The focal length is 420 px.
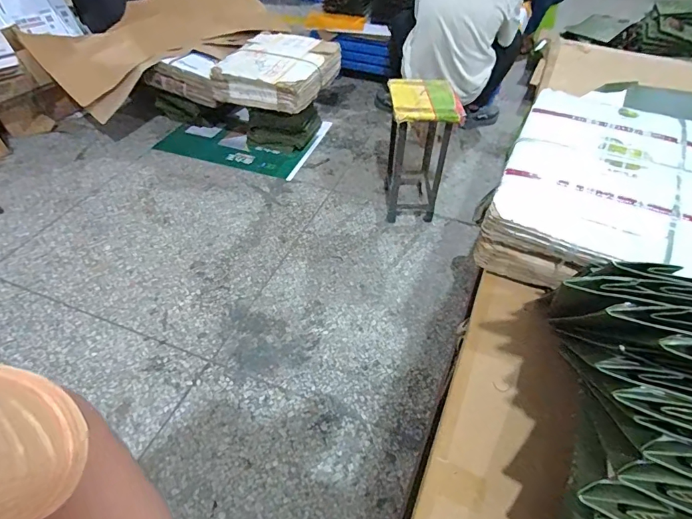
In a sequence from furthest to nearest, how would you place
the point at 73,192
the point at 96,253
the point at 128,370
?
1. the point at 73,192
2. the point at 96,253
3. the point at 128,370

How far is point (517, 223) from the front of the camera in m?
0.582

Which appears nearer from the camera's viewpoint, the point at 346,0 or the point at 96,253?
the point at 96,253

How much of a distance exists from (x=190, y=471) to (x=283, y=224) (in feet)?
3.318

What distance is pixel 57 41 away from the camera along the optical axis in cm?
212.9

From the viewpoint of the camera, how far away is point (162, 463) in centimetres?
113.3

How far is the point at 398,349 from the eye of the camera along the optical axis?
1390mm

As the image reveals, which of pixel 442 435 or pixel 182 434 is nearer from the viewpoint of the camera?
pixel 442 435

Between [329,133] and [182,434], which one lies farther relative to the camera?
[329,133]

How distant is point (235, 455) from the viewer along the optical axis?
3.794ft

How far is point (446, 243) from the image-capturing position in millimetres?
1736

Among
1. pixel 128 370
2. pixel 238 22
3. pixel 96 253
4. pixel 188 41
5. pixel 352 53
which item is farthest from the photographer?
pixel 352 53

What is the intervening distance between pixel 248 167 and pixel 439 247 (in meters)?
1.049

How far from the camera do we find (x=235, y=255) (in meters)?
1.675

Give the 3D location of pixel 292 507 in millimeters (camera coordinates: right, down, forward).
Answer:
(-138, 639, 1070)

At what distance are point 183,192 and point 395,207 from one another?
981 mm

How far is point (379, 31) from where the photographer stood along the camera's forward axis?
2413mm

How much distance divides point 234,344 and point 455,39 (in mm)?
1656

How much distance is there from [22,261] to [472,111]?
7.531ft

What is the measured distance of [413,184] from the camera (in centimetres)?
196.9

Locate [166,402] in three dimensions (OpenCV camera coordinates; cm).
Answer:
(-54.1, 43.3, 125.5)

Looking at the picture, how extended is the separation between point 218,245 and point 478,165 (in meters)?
1.365

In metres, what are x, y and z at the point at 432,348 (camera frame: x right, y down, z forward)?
(0.287, 0.297, 1.383)
